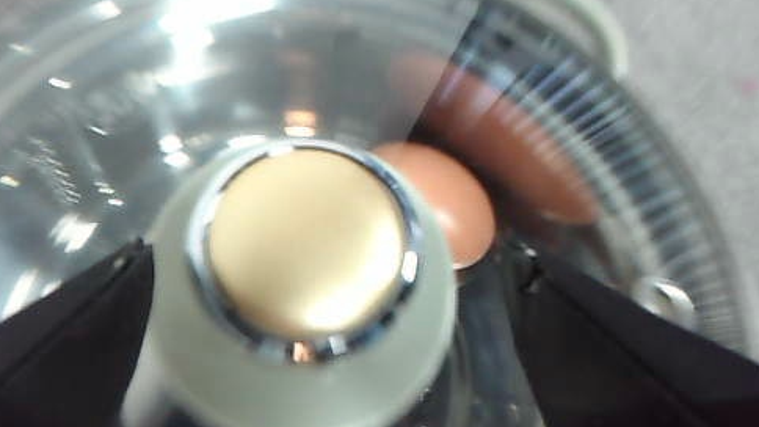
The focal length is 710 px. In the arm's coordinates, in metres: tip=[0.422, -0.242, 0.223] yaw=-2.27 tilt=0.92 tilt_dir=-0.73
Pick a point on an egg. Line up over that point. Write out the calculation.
Egg: at (449, 189)
Spot straight below the gripper: (325, 273)
Gap right in the image ≈ 0.051 m
Gap up in the image ≈ 0.070 m
Image right, in the arm's axes = (cos(yaw), sin(yaw)) = (cos(-2.27), sin(-2.27)) = (-0.644, -0.765)
Image up, in the arm's axes = (-sin(yaw), cos(yaw)) = (0.765, -0.644)
Move = gap right × image right + gap up × image up = 0.051 × (-0.644, -0.765) + 0.070 × (0.765, -0.644) = (0.021, -0.084) m
Goal = tip + move = (0.422, -0.242) + (0.021, -0.084) = (0.443, -0.326) m
Distance to move = √(0.021² + (-0.084)²) = 0.087 m
Lined up before moving (within 0.02 m)? 0.087 ≥ 0.02, so no
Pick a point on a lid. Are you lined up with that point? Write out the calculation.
Lid: at (52, 145)
Spot straight below the gripper: (325, 273)
Gap right in the image ≈ -0.086 m
Gap up in the image ≈ 0.068 m
Image right, in the arm's axes = (cos(yaw), sin(yaw)) = (cos(-2.27), sin(-2.27)) = (-0.644, -0.765)
Image up, in the arm's axes = (-sin(yaw), cos(yaw)) = (0.765, -0.644)
Move = gap right × image right + gap up × image up = -0.086 × (-0.644, -0.765) + 0.068 × (0.765, -0.644) = (0.107, 0.022) m
Goal = tip + move = (0.422, -0.242) + (0.107, 0.022) = (0.529, -0.220) m
Distance to move = √(0.107² + 0.022²) = 0.109 m
Lined up (within 0.02 m)? 0.109 ≥ 0.02, so no
